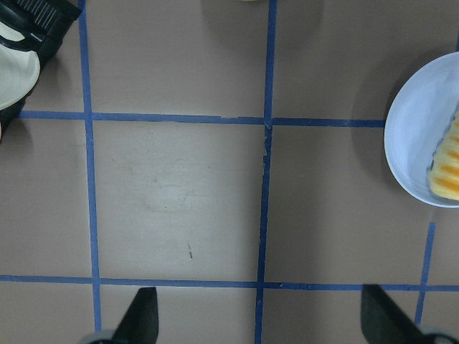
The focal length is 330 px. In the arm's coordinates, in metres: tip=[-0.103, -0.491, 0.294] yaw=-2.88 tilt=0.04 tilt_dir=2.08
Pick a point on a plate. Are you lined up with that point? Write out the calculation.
Plate: at (424, 107)
Where the gripper would land: (240, 182)
Offset right in the picture: about 0.246 m
Offset up in the picture: about 0.098 m
Picture right, in the arm's axes = (cos(yaw), sin(yaw)) = (cos(-2.88), sin(-2.88)) = (-0.966, -0.259)
Picture up, in the arm's axes = (-sin(yaw), cos(yaw)) = (0.259, -0.966)
Move = offset right * picture right + offset up * picture up = 0.246 * (-0.966, -0.259) + 0.098 * (0.259, -0.966) = (-0.212, -0.158) m
Target = tip + move = (-0.103, -0.491) + (-0.212, -0.158) = (-0.315, -0.649) m
Distance to move = sqrt((-0.212)^2 + (-0.158)^2) = 0.264 m
Lined up (within 0.02 m)? 0.264 >= 0.02, so no
